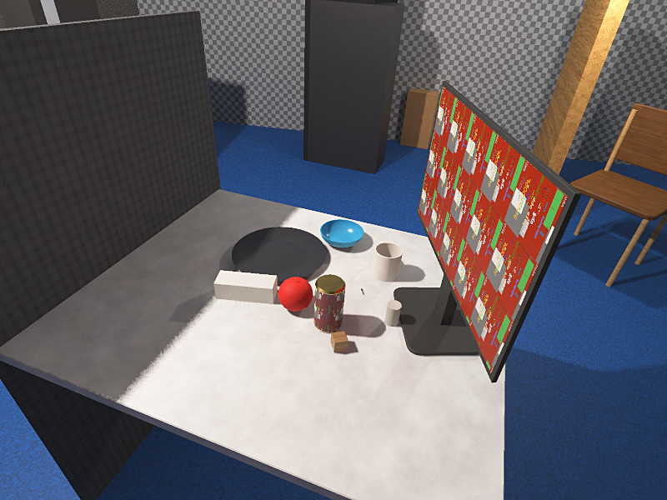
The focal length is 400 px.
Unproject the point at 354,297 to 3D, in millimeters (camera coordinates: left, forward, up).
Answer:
(-54, 1018, -119)

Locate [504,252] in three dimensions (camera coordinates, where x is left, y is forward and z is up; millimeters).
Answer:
(-265, 621, -3)

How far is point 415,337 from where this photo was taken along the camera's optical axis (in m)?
0.903

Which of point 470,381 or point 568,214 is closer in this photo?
point 568,214

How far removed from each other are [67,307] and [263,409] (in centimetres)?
54.8

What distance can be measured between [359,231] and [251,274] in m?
0.386

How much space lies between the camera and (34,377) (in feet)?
3.038

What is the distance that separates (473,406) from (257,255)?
26.31 inches

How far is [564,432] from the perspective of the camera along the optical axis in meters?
1.497

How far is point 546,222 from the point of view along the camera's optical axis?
51.5 cm

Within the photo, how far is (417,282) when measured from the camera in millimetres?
1078

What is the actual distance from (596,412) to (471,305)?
4.131ft

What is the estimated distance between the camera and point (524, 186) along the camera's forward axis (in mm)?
567

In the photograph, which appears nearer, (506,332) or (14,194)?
(506,332)

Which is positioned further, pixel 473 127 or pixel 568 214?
pixel 473 127

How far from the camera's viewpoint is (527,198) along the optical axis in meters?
0.560

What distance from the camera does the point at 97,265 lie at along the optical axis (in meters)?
1.022
